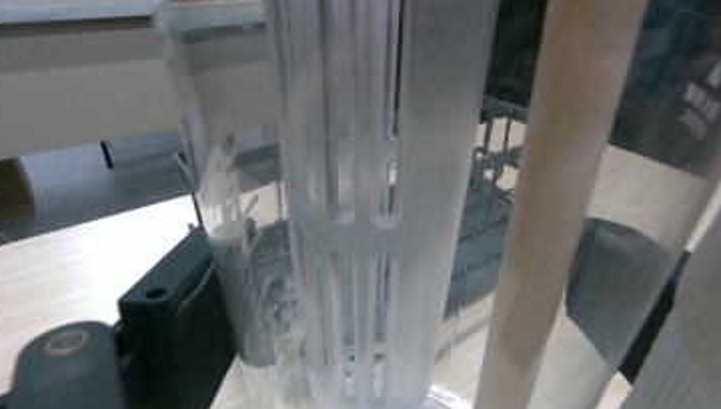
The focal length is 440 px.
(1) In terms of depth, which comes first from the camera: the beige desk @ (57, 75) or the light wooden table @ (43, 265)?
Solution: the light wooden table
